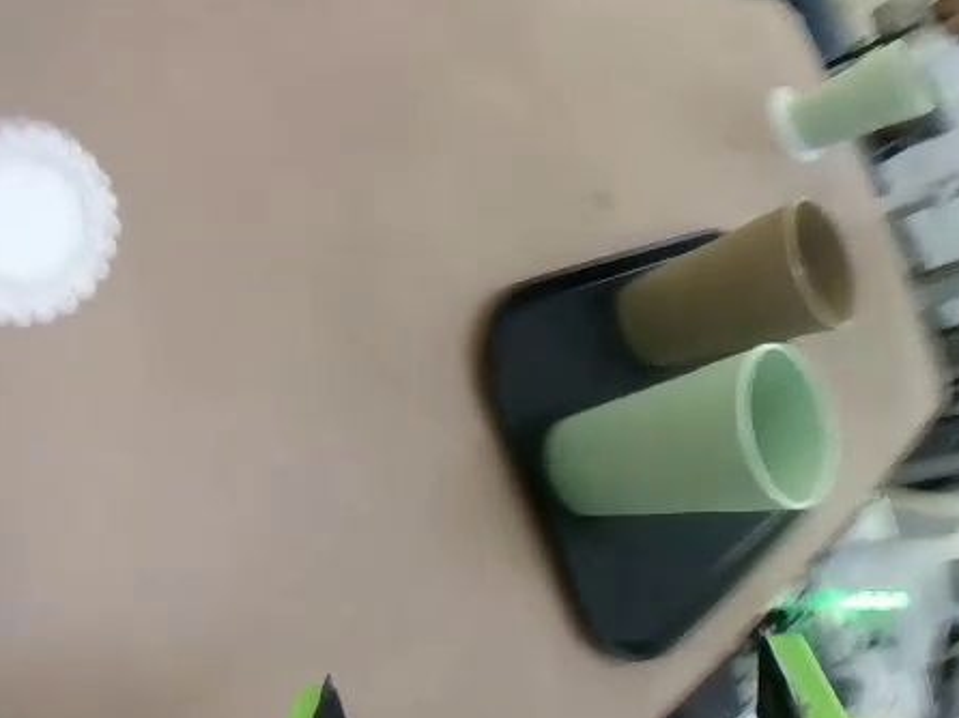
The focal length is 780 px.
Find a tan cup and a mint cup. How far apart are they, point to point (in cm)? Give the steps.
Tan cup: at (775, 280), depth ≈ 45.0 cm
Mint cup: at (732, 435), depth ≈ 36.7 cm
Offset in the image plane ≈ 9.6 cm
Depth offset = 45.0 - 36.7 = 8.3 cm
Straight-line distance = √(offset in the image plane² + depth offset²) = √(9.6² + 8.3²) = 12.7 cm
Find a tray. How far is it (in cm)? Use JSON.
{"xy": [639, 575], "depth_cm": 51.7}
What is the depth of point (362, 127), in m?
0.445
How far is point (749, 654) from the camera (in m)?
0.803
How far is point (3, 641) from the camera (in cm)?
25.7
